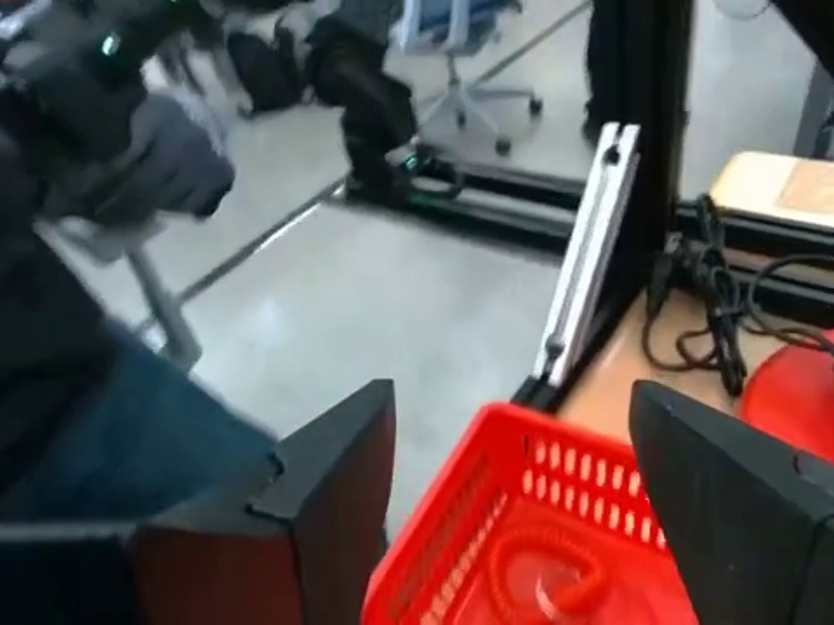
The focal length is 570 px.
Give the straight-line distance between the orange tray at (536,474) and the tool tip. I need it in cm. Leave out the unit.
16.3
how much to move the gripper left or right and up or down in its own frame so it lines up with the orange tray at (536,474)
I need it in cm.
2.1 right, 10.7 down
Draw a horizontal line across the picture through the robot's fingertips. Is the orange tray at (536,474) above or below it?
below
